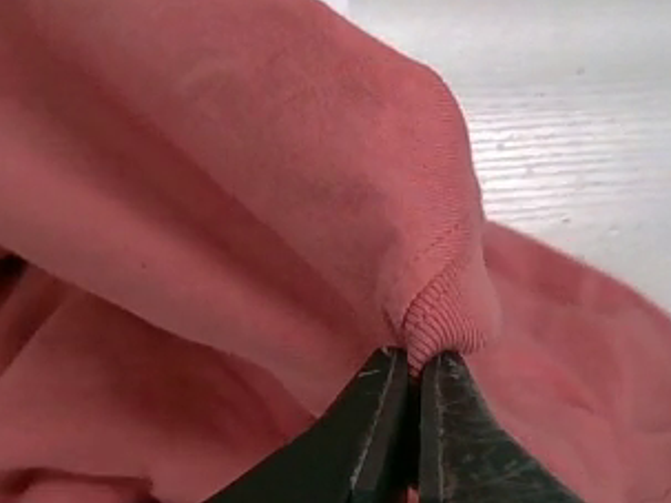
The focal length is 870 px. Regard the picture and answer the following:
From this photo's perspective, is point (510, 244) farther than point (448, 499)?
Yes

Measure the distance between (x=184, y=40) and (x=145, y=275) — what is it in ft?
0.155

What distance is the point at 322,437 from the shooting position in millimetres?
102

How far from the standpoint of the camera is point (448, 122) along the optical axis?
0.162 meters

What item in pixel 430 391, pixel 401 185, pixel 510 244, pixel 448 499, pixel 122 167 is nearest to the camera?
pixel 448 499

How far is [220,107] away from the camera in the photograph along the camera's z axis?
0.157 m

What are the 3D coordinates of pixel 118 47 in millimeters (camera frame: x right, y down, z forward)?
(-38, -36, 162)

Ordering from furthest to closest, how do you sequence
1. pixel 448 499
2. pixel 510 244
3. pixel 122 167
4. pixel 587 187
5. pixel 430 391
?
1. pixel 587 187
2. pixel 510 244
3. pixel 122 167
4. pixel 430 391
5. pixel 448 499

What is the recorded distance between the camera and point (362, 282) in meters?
0.149

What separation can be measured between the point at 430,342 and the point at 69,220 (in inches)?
3.28

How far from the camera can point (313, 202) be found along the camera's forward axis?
154 mm

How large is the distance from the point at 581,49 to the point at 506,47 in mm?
34

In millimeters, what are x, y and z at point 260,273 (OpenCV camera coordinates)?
(-14, 4, 169)

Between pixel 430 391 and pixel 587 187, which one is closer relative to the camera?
pixel 430 391

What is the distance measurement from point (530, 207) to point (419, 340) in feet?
0.675

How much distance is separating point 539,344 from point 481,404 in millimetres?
185

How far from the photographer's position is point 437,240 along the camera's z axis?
149 mm

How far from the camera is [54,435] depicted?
24.0 centimetres

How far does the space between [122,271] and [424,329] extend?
69 millimetres

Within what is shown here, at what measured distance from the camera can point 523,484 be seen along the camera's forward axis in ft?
0.278

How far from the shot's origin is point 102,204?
7.15 inches

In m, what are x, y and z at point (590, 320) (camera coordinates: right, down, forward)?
(0.090, 0.024, 0.297)

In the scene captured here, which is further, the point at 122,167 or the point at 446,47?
the point at 446,47
